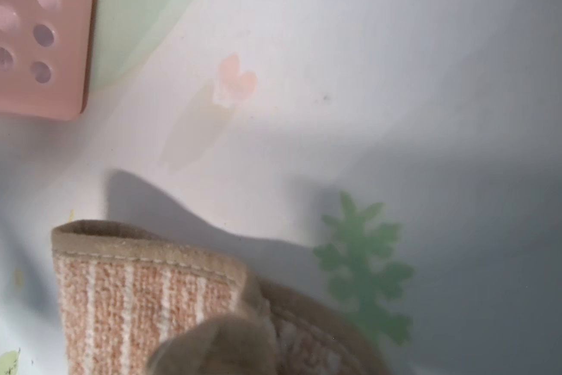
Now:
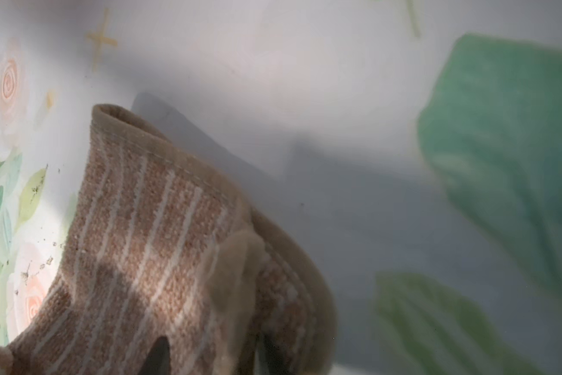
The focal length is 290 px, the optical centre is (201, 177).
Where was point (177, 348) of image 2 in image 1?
out of view
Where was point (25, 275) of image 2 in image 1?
out of view
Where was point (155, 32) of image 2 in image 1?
hidden
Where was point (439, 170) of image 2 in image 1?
out of view
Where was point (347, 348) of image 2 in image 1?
out of view
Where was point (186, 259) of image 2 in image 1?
out of view
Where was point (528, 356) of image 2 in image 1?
out of view
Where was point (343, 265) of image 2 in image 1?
out of view
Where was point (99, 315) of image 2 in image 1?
out of view
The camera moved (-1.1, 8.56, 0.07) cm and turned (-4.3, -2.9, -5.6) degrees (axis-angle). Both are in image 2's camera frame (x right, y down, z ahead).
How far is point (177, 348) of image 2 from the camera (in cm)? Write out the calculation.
In image 1: out of view, so can't triangulate
Estimated depth ≈ 10.3 cm
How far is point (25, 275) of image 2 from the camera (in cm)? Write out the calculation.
In image 1: out of view, so can't triangulate
Estimated depth ≈ 21.7 cm
